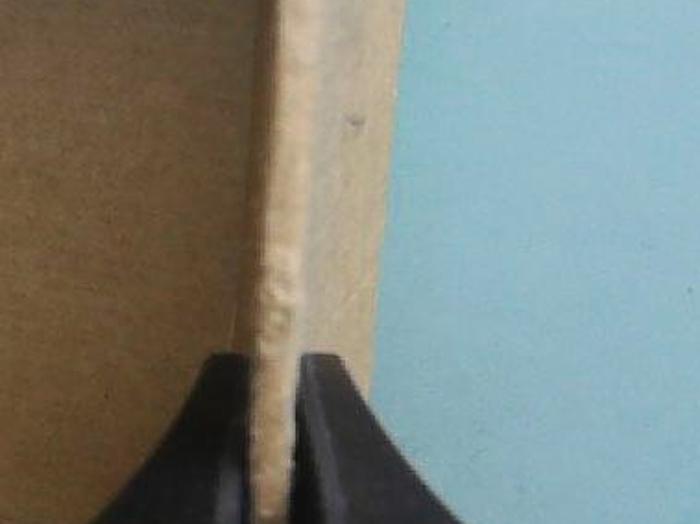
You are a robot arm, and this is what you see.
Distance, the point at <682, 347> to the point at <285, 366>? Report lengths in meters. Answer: Looks like 0.357 m.
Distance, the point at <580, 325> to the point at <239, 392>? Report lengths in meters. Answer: Looks like 0.339 m.
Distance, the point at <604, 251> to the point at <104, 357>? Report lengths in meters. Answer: Looks like 0.297 m.
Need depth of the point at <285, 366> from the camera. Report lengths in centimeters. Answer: That's 10.1 cm.
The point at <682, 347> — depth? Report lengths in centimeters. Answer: Around 42.4 cm.
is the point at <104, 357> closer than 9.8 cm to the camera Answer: No.
